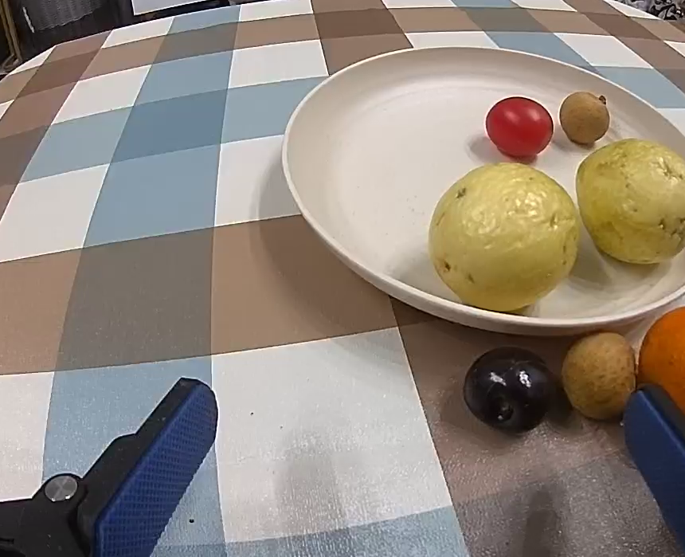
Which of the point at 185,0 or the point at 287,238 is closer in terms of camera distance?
the point at 287,238

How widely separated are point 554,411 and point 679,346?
5.5cm

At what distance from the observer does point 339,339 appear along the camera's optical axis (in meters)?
0.20

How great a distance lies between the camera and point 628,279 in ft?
0.68

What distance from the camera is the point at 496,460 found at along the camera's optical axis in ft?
0.54

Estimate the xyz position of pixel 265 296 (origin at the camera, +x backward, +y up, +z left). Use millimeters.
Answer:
(-222, -8, 35)

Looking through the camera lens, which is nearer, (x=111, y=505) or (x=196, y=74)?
(x=111, y=505)

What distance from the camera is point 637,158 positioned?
18.1 centimetres

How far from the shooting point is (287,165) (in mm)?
227

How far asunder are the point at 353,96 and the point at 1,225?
250 mm

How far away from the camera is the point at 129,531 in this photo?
0.243 ft

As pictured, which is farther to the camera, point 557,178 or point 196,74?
point 196,74

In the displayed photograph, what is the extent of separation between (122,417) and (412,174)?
0.635 ft

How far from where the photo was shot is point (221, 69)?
381 millimetres

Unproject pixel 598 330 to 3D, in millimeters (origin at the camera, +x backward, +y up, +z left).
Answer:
(-169, -21, -97)

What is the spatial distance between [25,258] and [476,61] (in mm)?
328

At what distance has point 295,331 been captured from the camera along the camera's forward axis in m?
0.21

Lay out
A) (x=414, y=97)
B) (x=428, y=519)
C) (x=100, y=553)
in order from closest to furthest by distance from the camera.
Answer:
(x=100, y=553) < (x=428, y=519) < (x=414, y=97)

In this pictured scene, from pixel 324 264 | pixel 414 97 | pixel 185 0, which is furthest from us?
pixel 185 0

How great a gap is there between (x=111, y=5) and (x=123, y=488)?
99.59 inches

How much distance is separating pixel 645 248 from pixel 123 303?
0.24 metres

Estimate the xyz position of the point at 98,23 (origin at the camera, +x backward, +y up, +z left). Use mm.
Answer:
(-1884, 1151, 1206)

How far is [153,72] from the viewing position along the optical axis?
0.39 metres
